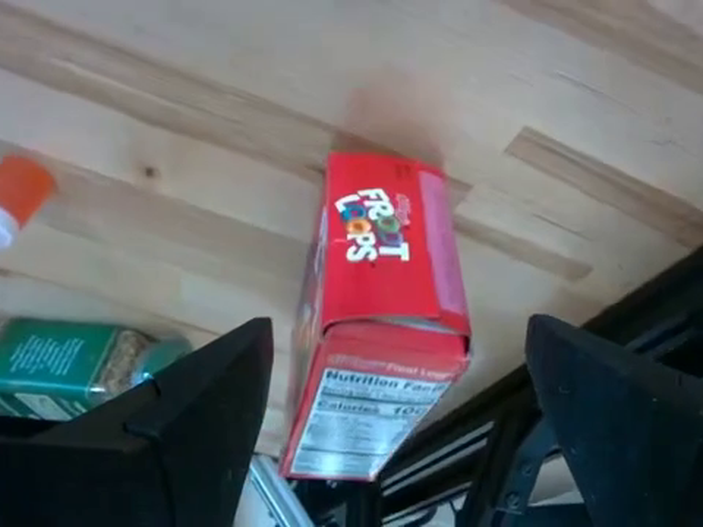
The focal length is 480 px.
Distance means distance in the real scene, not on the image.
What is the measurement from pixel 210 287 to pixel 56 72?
0.111 m

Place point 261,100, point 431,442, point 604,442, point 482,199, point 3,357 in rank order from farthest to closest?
point 431,442 → point 3,357 → point 482,199 → point 261,100 → point 604,442

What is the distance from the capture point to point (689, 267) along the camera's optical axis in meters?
0.183

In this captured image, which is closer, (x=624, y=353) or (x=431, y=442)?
(x=624, y=353)

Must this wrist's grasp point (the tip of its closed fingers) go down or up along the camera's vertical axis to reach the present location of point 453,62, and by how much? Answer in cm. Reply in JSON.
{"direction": "up", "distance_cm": 7.6}

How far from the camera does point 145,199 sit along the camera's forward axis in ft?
0.627

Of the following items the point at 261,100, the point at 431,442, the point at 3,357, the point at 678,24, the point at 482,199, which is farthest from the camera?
the point at 431,442

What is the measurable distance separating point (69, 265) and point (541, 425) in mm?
246

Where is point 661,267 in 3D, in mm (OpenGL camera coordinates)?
(128, -2, -190)

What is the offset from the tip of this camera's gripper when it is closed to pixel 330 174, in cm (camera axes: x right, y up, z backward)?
(-2.1, 4.6, -4.3)

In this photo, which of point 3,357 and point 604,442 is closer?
point 604,442

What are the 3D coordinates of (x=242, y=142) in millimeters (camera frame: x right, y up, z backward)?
(-38, 42, -165)

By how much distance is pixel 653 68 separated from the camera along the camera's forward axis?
0.130m

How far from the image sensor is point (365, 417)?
0.486 feet

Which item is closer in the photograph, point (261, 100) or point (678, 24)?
point (678, 24)

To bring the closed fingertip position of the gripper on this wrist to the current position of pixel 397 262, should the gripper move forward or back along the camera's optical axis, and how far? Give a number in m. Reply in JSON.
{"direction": "forward", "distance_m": 0.019}

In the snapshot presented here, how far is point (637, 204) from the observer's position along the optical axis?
167mm

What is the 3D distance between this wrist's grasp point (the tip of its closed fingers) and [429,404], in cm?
4.2

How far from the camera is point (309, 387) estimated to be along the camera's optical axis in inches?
5.40

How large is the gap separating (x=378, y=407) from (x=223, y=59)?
11.4 cm

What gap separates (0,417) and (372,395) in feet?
1.290

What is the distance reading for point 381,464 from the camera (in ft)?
0.614

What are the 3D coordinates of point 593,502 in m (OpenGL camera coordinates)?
(0.044, -0.043, -0.083)

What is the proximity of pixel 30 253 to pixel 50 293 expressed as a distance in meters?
0.032

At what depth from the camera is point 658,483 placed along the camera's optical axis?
67mm

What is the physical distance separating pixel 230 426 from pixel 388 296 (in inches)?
2.15

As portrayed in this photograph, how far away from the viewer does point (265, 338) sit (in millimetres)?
98
